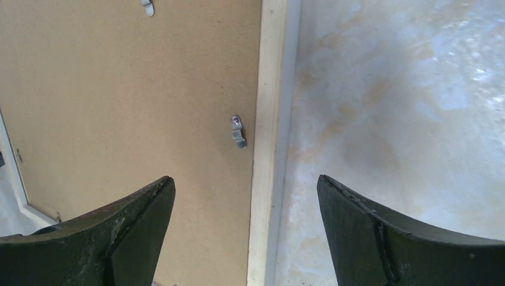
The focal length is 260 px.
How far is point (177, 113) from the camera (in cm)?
21.6
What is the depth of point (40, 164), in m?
0.377
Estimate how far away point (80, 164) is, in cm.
31.9
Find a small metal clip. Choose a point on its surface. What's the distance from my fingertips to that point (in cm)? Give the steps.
Where the fingertips would meet: pixel (245, 180), depth ≈ 14.9 cm
Small metal clip: pixel (239, 139), depth ≈ 19.1 cm
Forward = object depth - fingertip depth = 19.1 - 14.9 = 4.2 cm
Right of the fingertips ≈ -0.6 cm
Down from the fingertips ≈ -2.4 cm
Total distance = √(forward² + right² + down²) = √(4.2² + (-0.6)² + (-2.4)²) = 4.9 cm
